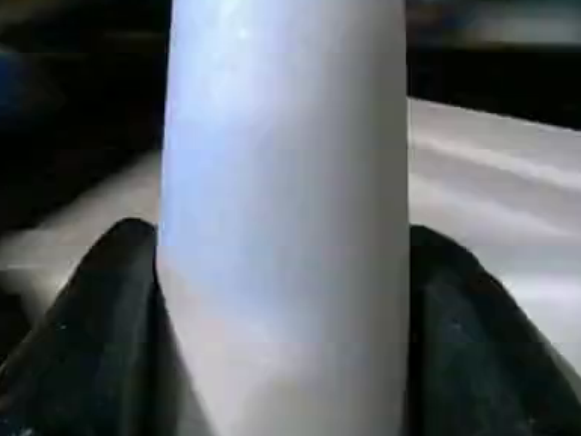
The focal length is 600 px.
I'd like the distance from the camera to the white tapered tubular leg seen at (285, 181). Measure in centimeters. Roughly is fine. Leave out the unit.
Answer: 8
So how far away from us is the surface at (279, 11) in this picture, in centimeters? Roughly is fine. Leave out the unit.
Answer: 8
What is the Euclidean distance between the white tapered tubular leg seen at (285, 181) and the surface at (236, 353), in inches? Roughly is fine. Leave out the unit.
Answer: 1
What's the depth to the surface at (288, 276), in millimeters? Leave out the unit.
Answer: 80
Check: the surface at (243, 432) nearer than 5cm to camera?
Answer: No
